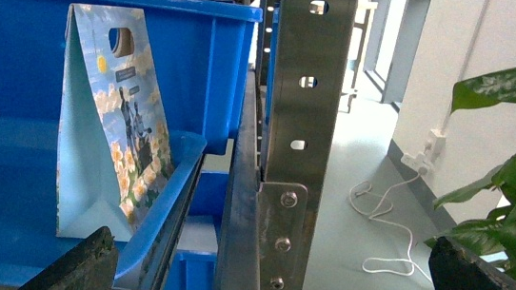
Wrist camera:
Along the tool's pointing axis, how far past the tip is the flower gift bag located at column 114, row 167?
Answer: Roughly 135mm
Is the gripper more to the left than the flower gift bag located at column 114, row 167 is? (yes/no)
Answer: No
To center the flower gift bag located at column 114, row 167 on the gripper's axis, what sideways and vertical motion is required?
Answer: Left: 94mm, down: 62mm
